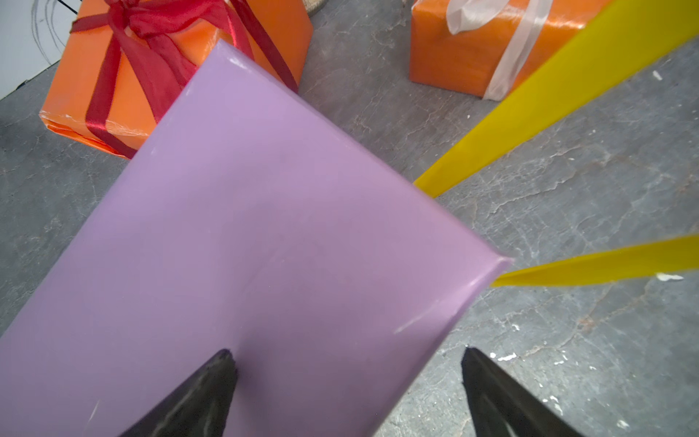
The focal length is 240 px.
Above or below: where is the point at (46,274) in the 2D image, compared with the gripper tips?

above

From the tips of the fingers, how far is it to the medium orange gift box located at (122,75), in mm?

about 228 millimetres

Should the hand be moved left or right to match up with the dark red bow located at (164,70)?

left

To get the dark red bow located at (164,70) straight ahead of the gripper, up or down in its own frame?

up

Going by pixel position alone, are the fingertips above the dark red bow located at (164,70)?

no

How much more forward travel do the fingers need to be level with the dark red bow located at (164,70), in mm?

about 108 millimetres

